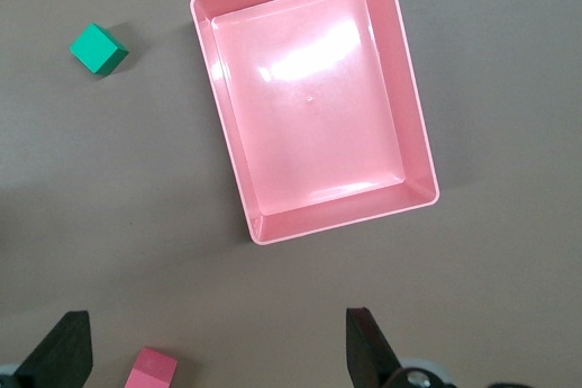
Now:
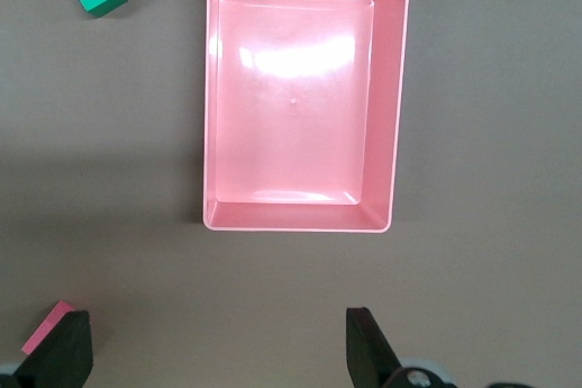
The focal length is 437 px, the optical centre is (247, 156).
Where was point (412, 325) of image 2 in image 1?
[498, 290]
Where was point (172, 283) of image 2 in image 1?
[243, 306]
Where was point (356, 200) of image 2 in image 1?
[401, 178]
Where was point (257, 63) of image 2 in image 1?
[264, 73]
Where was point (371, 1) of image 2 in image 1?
out of view
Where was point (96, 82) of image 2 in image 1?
[121, 135]
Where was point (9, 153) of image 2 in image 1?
[62, 221]
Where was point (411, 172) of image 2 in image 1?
[450, 135]
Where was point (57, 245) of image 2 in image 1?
[127, 295]
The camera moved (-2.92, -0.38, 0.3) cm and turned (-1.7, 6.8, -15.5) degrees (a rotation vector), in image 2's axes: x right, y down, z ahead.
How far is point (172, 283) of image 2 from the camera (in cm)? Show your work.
Match in image 1: (243, 306)
Lens distortion: small
Corrected for the turn = (243, 306) rotated by (1.7, -6.8, 15.5) degrees = (153, 280)
Shift in x = 153 - 172 = -19 px
Pixels from centre = 153 - 247 = -94 px
Depth = (focal length × move right - pixels from centre × move ahead) / shift = (437 × (-2.92) - (-94) × 0.3) / (-19) = (-1276.04 - (-28.2)) / (-19) = -1247.84 / (-19) = 65.7 cm
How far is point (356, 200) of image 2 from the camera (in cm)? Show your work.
Match in image 1: (401, 178)
Lens distortion: small
Corrected for the turn = (401, 178) rotated by (1.7, -6.8, 15.5) degrees = (336, 197)
Shift in x = 336 - 356 = -20 px
Pixels from centre = 336 - 247 = 89 px
Depth = (focal length × move right - pixels from centre × move ahead) / shift = (437 × (-2.92) - 89 × 0.3) / (-20) = (-1276.04 - 26.7) / (-20) = -1302.74 / (-20) = 65.1 cm
